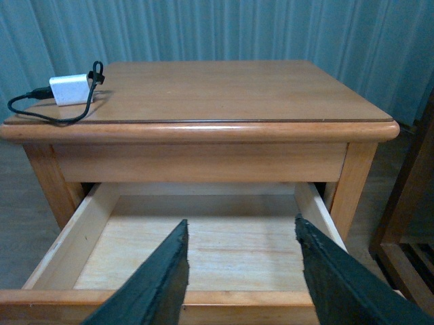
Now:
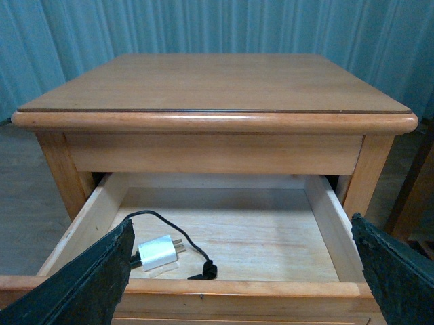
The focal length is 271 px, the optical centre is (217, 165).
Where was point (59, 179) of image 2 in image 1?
[48, 189]
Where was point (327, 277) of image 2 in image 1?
hidden
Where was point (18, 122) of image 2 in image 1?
[5, 134]
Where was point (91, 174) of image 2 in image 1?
[80, 184]
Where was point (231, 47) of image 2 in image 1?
[224, 53]
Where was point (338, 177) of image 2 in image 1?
[325, 184]
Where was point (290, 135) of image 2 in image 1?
[275, 144]
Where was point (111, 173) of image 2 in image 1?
[100, 183]
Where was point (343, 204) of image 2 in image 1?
[330, 210]
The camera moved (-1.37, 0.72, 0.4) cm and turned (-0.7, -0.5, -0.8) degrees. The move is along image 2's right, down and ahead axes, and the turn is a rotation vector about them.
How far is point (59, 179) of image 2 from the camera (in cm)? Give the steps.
Match in image 1: (48, 189)
Lens distortion: small
With the camera's turn undone = (48, 189) rotated by (0.7, 0.5, 0.8) degrees = (51, 183)
Parallax in x = 51 - 59 = -8 px, too small to triangulate
Depth ~ 38.1 cm
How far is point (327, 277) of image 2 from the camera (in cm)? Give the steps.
Match in image 1: hidden, so can't triangulate
Depth ~ 34.3 cm
